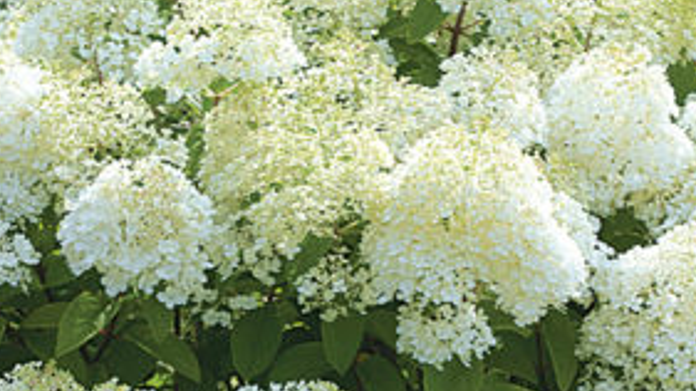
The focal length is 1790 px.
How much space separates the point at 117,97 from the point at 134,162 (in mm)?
175

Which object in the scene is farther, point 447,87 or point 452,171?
point 447,87

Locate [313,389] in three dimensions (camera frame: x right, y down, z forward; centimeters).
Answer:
(-6, 33, 301)

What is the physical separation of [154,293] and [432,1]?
948 millimetres

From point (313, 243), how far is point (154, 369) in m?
0.46

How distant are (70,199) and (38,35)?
0.72m

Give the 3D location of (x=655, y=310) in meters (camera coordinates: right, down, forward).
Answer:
(0.53, 0.20, 3.12)

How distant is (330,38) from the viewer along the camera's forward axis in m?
3.75

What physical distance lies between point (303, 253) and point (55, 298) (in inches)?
24.8

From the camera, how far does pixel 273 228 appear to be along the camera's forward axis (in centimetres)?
303

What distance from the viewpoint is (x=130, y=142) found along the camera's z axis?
333 cm

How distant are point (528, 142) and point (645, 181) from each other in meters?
0.24

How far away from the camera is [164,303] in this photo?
10.0ft

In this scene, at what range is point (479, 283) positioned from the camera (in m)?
3.06

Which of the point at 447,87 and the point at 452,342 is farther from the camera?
the point at 447,87

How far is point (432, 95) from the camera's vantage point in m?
3.43

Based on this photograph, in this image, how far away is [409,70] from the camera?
12.8 feet

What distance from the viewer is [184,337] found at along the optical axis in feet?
11.1

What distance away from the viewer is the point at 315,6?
3.74 metres

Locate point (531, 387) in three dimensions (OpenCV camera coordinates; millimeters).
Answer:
(339, 355, 3305)
